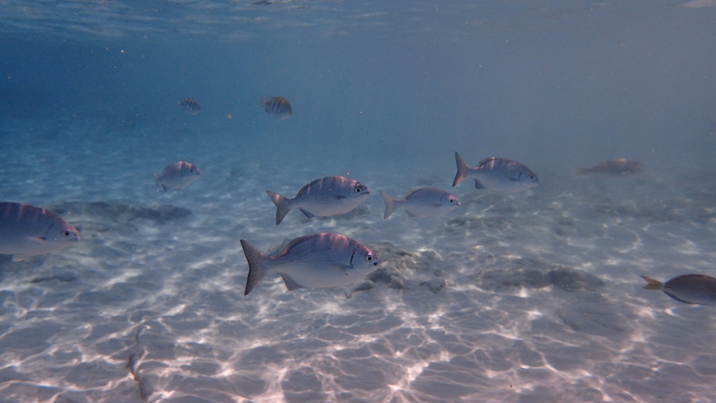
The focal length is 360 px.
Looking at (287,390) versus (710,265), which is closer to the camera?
(287,390)

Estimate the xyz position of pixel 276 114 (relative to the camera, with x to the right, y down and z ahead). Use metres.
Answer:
(-2.21, -2.35, 9.65)

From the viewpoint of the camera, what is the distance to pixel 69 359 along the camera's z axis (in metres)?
4.86

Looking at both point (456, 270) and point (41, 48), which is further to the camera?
point (41, 48)

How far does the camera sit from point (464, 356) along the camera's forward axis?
510 centimetres

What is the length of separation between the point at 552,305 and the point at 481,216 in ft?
19.9

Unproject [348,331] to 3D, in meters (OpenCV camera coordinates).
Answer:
(-0.15, 2.09, 5.75)

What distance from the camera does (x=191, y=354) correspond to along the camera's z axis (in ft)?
16.7

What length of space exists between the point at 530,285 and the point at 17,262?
35.3 feet

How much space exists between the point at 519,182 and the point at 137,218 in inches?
450

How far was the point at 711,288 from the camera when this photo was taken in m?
4.31

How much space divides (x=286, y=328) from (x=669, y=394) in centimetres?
519

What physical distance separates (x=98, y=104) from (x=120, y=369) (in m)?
66.9

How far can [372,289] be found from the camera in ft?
23.2

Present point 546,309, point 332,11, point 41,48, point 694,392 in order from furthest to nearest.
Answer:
point 41,48, point 332,11, point 546,309, point 694,392

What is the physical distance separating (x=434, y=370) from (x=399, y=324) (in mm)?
1213

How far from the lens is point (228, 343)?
17.9ft

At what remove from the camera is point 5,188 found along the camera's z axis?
1485 centimetres

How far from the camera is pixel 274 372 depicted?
185 inches

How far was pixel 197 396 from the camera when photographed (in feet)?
13.5

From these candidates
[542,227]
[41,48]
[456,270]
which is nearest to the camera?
[456,270]

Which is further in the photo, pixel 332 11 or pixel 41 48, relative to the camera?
pixel 41 48

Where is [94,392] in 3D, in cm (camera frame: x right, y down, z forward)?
(-307, 222, 415)
